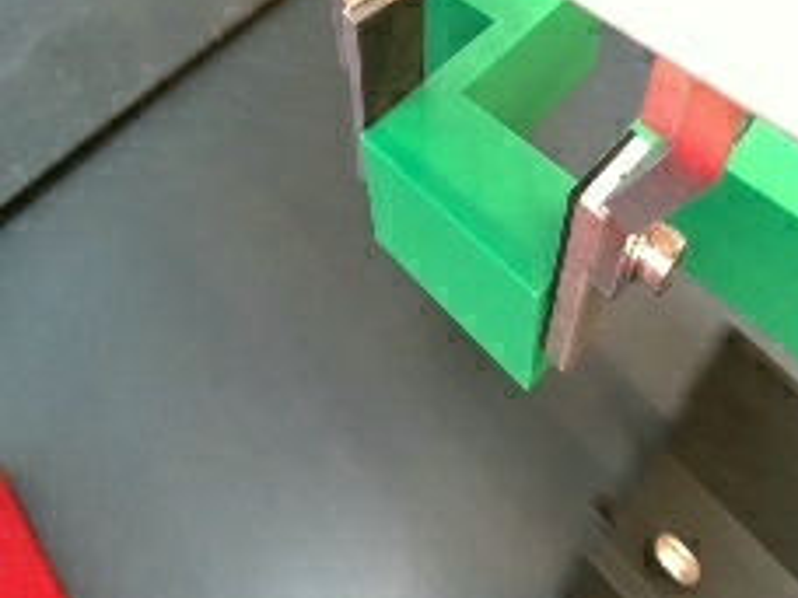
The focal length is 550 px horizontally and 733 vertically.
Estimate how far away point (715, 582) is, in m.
0.183
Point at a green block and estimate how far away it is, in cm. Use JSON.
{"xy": [470, 211], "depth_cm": 14.1}
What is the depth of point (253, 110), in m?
0.285
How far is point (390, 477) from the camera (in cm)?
20.8
